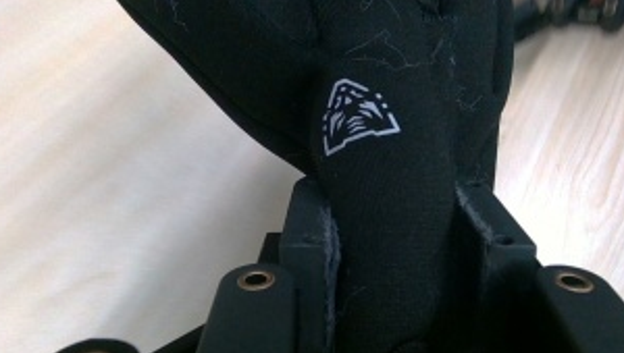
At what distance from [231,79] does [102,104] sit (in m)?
0.129

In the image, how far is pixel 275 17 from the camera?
0.104m

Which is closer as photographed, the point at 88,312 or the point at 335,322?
the point at 335,322

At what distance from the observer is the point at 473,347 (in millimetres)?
78

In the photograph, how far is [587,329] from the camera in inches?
2.30

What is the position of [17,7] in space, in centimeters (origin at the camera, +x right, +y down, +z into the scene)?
(-13.9, -8.1, 22.6)

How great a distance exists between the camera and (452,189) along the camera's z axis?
89 mm

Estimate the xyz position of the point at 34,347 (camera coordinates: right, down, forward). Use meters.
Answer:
(-0.099, 0.062, 0.169)

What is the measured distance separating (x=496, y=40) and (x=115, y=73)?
0.173 metres

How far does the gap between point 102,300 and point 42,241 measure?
0.111 feet

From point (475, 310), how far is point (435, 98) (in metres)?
0.043

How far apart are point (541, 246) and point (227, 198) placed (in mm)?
147

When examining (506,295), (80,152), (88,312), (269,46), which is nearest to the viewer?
(506,295)

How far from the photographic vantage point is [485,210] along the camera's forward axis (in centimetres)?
8.4

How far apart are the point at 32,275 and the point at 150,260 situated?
1.67 inches

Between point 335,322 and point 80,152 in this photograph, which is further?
point 80,152

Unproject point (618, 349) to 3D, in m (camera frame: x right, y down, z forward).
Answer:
(0.039, 0.022, 0.054)

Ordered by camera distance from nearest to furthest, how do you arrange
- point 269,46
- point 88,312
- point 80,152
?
point 269,46, point 88,312, point 80,152

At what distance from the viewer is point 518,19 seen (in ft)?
0.695

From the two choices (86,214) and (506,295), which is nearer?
(506,295)

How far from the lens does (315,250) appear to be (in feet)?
0.255

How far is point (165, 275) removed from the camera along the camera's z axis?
0.184 meters

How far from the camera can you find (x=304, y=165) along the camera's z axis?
0.377 feet
